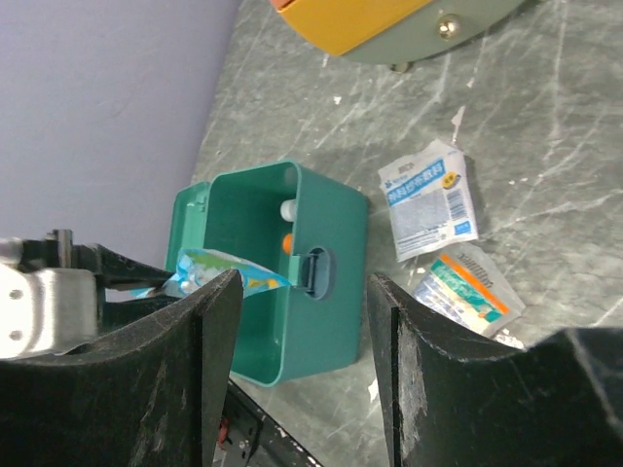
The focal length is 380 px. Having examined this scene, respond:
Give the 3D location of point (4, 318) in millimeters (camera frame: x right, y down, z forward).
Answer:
(-153, 43, 185)

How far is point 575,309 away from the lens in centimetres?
30.5

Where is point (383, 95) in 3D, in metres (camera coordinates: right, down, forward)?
(0.078, -0.165, 0.466)

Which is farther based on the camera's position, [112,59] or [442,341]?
[112,59]

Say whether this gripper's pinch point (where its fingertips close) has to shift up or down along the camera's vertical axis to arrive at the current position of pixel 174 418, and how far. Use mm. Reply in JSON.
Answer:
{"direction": "down", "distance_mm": 24}

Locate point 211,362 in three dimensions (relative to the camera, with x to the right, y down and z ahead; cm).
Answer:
(-3.1, 3.8, 10.9)

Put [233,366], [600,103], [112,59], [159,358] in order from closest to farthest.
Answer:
[159,358] → [600,103] → [233,366] → [112,59]

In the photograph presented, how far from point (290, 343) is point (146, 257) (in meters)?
0.502

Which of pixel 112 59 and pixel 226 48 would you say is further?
pixel 226 48

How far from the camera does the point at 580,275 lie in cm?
30.6

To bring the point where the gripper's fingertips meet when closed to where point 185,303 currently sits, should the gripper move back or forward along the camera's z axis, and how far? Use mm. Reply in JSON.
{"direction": "back", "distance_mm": 43}

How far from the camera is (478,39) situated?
1.292ft

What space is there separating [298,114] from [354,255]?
252 mm

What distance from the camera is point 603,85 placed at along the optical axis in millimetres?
316

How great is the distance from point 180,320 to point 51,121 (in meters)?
0.647

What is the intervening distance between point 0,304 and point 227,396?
0.431 m

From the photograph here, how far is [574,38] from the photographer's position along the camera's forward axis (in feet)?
1.098

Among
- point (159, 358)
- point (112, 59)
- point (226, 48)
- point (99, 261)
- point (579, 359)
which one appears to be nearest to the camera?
point (579, 359)

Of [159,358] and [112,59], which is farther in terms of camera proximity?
[112,59]

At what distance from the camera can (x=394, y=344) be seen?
98 millimetres

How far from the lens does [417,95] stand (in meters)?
0.434

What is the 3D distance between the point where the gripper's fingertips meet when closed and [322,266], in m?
0.196

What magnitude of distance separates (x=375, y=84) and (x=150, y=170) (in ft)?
1.481

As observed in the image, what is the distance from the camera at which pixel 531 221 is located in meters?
0.337

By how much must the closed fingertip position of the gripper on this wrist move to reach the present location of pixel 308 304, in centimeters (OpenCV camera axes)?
(-0.7, 5.3, 21.3)

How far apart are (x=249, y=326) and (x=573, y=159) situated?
1.314 ft

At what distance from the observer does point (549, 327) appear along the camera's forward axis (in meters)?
0.315
